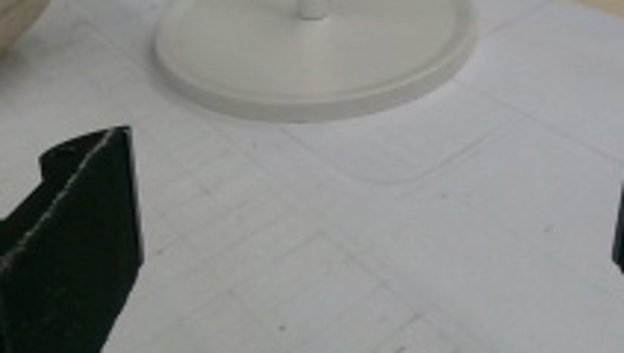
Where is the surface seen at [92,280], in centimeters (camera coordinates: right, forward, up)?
(-2.9, 8.5, -1.4)

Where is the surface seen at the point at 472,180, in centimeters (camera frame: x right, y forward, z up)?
(7.5, 29.8, -0.2)

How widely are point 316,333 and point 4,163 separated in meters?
0.201

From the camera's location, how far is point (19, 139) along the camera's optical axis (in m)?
0.352

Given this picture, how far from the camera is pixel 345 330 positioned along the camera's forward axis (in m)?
0.241

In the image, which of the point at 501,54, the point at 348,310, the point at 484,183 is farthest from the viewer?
the point at 501,54

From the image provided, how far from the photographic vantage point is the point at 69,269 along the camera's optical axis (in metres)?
0.078

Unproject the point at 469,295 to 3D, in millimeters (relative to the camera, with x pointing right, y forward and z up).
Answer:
(61, 249, -46)

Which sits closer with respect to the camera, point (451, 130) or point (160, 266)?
point (160, 266)

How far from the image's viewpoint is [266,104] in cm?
34.3

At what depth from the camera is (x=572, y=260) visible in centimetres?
25.7

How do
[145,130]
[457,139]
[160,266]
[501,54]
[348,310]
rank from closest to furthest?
[348,310]
[160,266]
[457,139]
[145,130]
[501,54]

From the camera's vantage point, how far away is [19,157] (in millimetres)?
341

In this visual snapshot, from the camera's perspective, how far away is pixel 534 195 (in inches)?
11.30

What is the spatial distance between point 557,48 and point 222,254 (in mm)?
241

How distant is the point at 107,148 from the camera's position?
0.092 m

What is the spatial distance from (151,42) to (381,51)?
0.160 metres

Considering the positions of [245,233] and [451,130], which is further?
[451,130]

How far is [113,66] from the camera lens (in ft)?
1.335

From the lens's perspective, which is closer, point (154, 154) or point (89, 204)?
point (89, 204)

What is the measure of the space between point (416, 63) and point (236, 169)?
122 millimetres

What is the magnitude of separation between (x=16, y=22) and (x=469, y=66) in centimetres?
28.4

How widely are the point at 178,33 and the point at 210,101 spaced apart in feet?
0.260
